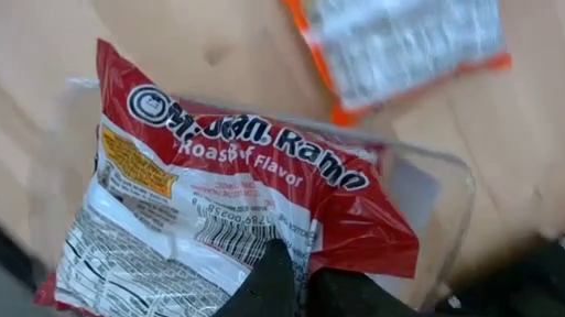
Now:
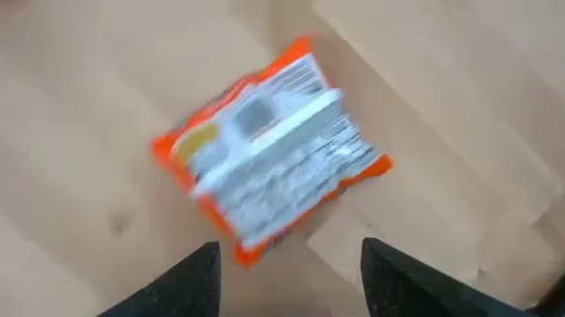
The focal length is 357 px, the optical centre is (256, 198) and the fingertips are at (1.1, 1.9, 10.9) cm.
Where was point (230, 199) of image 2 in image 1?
[345, 53]
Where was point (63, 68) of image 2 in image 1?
out of view
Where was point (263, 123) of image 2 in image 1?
out of view
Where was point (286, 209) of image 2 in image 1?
[398, 78]
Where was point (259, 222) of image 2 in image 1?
[368, 84]
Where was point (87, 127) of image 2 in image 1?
out of view
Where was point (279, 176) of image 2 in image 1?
[402, 41]
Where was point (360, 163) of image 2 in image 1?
[485, 49]
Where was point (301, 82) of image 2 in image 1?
out of view
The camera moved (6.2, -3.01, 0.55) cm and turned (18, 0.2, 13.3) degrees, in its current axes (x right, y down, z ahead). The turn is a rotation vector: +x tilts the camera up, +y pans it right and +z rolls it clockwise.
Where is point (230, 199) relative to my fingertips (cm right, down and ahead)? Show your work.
Same point in image 1: (345, 53)
Lens distortion: small
Corrected for the turn = (345, 53) rotated by (-18, -0.2, -13.3) degrees = (316, 157)
Shift in x = 316 - 230 = 86 px
Pixels from centre = 316 - 256 = 60 px
Depth = (focal length * move right - pixels from centre * move ahead) / shift = (357 * 6.2 - 60 * 0.55) / 86 = (2213.4 - 33) / 86 = 2180.4 / 86 = 25.4 cm
Right of the camera = (x - centre x) * depth / focal length = (230 - 256) * 25.4 / 357 = -1.8 cm
Down from the camera = (y - centre y) * depth / focal length = (199 - 198) * 25.4 / 357 = 0.1 cm
From the fingertips = (right, down, depth) - fingertips = (-1.8, 0.1, 25.4) - (1.1, 1.9, 10.9) = (-2.9, -1.8, 14.5) cm
Between the fingers? no
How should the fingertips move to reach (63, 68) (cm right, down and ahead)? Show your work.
Same point in image 1: out of view, so can't triangulate
Depth by eye: about 27.4 cm
Right of the camera: about -15.0 cm
Down from the camera: about -10.1 cm
From the fingertips = (right, down, depth) - fingertips = (-15.0, -10.1, 27.4) - (1.1, 1.9, 10.9) = (-16.1, -12.0, 16.5) cm
Between the fingers? no
